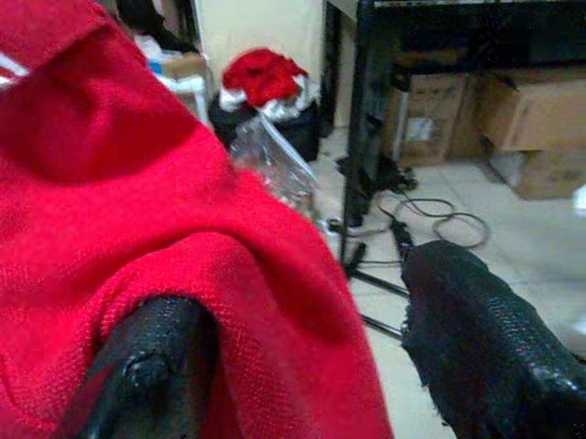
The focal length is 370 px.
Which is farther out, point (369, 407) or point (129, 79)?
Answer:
Point (129, 79).
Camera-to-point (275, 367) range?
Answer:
7.6cm.
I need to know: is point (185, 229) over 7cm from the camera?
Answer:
Yes.
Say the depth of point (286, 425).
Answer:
7.7cm.
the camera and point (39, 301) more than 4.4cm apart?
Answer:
Yes.
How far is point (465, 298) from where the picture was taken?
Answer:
7.2cm.
